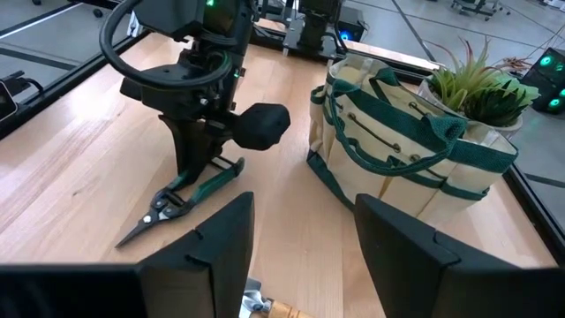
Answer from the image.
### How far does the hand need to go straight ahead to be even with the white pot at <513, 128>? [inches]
9.2in

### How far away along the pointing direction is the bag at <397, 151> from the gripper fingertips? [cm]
16.2cm

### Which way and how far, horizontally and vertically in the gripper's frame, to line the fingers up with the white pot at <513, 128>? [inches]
10.4in to the right; 1.1in down

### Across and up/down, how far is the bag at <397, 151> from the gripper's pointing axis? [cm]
10.0cm to the right; 3.3cm down

